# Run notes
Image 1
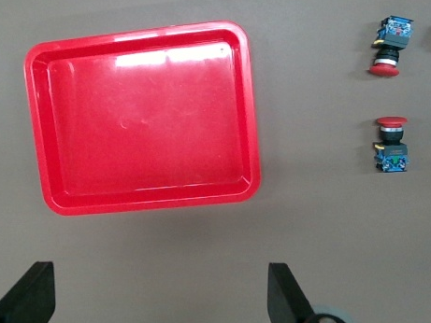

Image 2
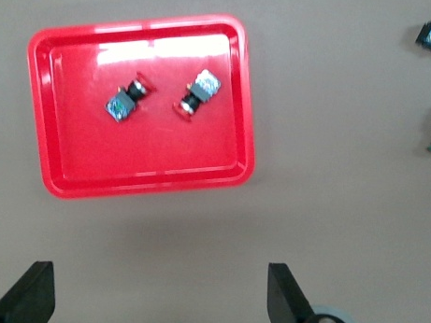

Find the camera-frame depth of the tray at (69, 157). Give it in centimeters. 58.7
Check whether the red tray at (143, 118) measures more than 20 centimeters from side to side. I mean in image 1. Yes.
